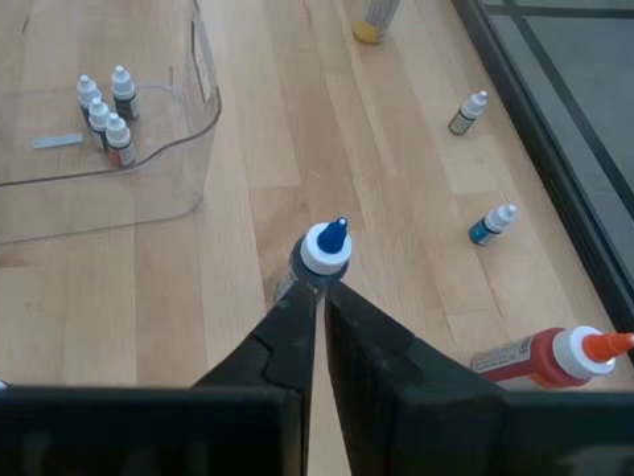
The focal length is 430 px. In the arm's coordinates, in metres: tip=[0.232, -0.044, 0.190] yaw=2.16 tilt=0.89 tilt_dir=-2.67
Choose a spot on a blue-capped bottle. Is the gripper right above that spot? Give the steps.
Blue-capped bottle: pixel (325, 249)
Spot straight below the gripper: (251, 415)
Gap right in the image ≈ 0.031 m
Gap up in the image ≈ 0.075 m
Image right, in the arm's axes = (cos(yaw), sin(yaw)) = (cos(2.16), sin(2.16)) = (-0.556, 0.831)
Image up, in the arm's axes = (-sin(yaw), cos(yaw)) = (-0.831, -0.556)
Move = gap right · image right + gap up · image up = 0.031 · (-0.556, 0.831) + 0.075 · (-0.831, -0.556) = (-0.080, -0.016) m
Target = tip + move = (0.232, -0.044) + (-0.080, -0.016) = (0.152, -0.060) m
Length of the move = √((-0.080)² + (-0.016)²) = 0.082 m
Lined up (within 0.02 m)? 0.082 ≥ 0.02, so no
